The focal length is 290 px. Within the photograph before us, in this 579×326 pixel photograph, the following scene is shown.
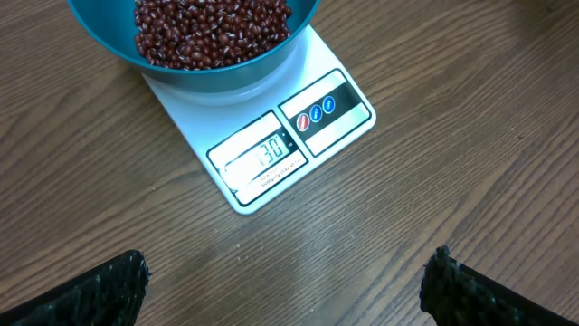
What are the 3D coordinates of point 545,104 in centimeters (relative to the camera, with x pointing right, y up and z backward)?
(26.1, 6.1, -29.9)

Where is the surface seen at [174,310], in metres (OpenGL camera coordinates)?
(-0.093, -0.116, -0.231)

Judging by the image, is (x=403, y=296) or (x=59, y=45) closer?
(x=403, y=296)

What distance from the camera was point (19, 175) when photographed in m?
0.245

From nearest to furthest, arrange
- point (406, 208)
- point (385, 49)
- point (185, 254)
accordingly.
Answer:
point (185, 254)
point (406, 208)
point (385, 49)

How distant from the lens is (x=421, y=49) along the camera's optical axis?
303mm

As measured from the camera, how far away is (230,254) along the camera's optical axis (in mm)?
244

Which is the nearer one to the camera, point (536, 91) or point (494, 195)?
point (494, 195)

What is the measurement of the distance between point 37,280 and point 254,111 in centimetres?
21.7

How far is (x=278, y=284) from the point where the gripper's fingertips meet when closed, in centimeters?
16.1

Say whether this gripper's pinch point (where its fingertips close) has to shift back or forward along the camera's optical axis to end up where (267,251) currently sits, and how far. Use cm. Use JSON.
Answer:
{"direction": "forward", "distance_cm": 15.2}

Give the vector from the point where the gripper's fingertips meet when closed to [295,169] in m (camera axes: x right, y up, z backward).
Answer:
(0.004, 0.029, -0.153)

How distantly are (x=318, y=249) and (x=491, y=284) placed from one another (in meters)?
0.186

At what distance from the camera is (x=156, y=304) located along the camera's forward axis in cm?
23.1

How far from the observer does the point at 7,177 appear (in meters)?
0.244

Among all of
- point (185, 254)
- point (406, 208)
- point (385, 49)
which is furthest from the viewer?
point (385, 49)

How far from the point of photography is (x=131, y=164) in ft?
0.833

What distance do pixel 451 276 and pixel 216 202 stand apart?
202 millimetres

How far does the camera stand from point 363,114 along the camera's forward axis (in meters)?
0.264

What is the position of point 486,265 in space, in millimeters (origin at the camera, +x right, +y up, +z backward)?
(173, -91, -259)

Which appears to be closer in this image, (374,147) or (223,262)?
(223,262)

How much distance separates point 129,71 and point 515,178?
38.0 centimetres

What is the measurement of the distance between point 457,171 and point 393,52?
134 millimetres

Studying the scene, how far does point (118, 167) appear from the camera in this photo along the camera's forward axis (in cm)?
25.2

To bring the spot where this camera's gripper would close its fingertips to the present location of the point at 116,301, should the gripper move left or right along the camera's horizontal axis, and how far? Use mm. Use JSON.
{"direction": "left", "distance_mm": 48}

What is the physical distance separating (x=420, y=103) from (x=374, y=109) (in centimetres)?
4.8

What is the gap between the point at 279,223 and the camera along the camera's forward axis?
0.253 meters
